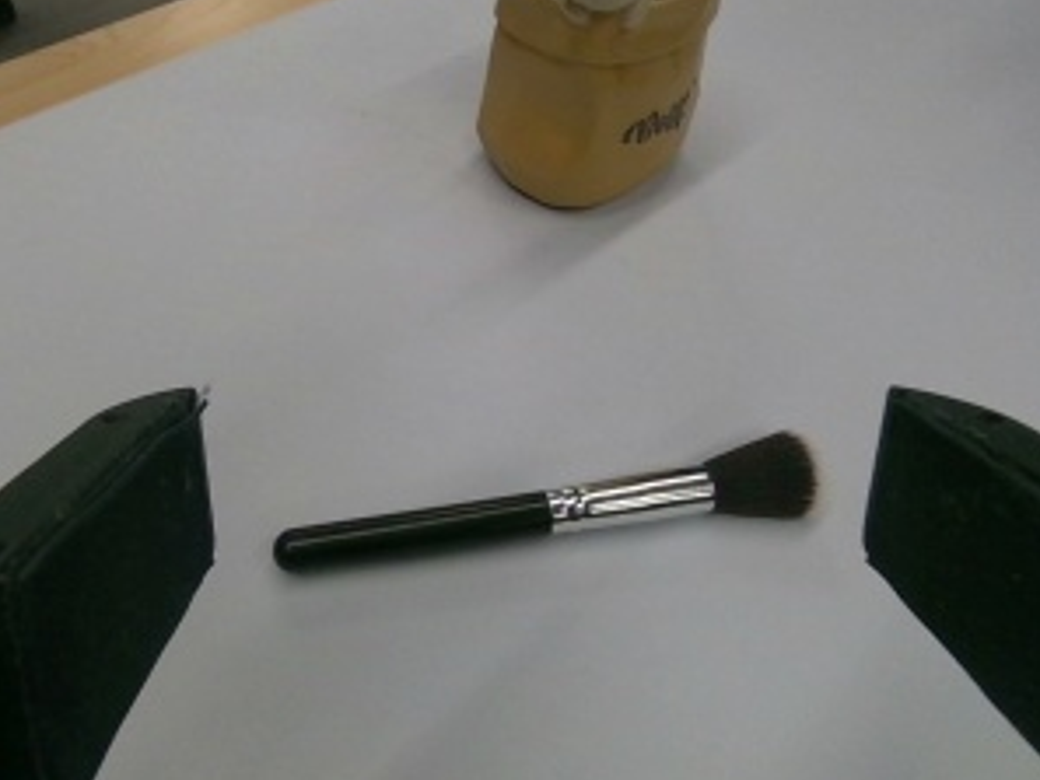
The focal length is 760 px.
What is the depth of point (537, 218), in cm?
29.1
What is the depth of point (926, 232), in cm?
28.4
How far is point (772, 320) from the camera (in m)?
0.258
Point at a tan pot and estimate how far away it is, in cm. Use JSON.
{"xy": [590, 85], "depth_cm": 25.2}
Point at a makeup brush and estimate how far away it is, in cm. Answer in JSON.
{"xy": [754, 484], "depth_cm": 20.7}
